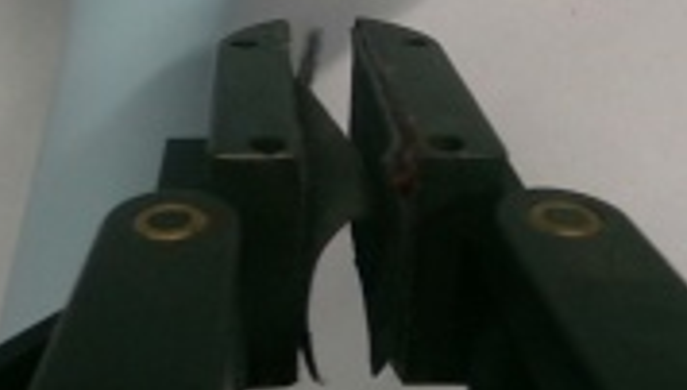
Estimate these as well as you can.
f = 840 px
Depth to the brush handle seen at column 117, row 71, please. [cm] Estimated at 9.8 cm.
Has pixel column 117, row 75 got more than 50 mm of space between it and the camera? yes
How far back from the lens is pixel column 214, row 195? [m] Somewhere near 0.083 m.
